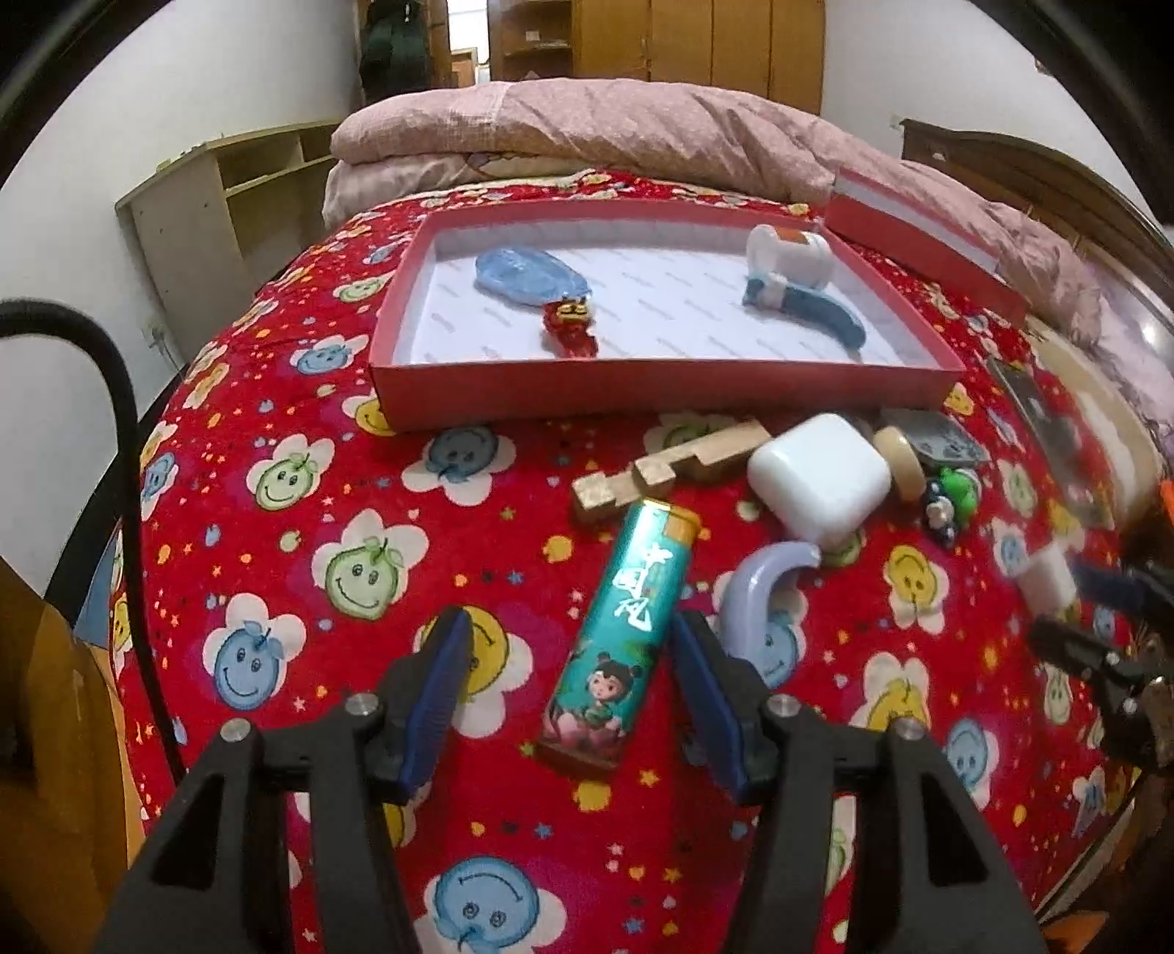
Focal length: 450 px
Operator: If someone accidentally deleted half the image and the blue handle survived, which half went, left or right?
(A) left (B) right
Robot: (A) left
Operator: With one ping from a sonar on the camera, would it pick up the echo off the blue handle after the one off the wooden block at [661, 470]?
(A) yes (B) no
Robot: (A) yes
Operator: With only the camera's flash as light, would the wooden block at [661, 470] receive less flash light than the blue handle?
(A) no (B) yes
Robot: (A) no
Operator: Suppose the left side of the image were blacked out. Would the blue handle be hidden?
(A) yes (B) no
Robot: (B) no
